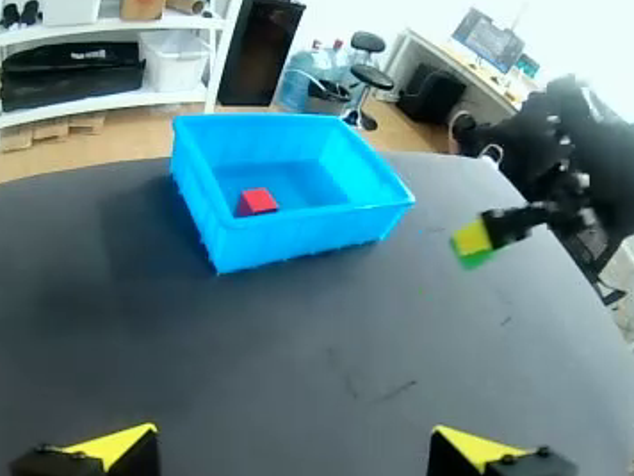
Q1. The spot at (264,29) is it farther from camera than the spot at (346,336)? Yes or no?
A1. yes

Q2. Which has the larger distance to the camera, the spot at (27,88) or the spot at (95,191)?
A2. the spot at (27,88)

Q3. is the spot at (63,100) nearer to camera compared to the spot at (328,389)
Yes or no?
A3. no

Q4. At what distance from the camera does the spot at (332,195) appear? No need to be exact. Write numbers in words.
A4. forty-eight centimetres

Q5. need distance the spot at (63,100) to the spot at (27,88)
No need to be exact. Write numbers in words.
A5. twenty centimetres

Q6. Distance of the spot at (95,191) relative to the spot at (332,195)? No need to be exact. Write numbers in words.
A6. twenty-eight centimetres

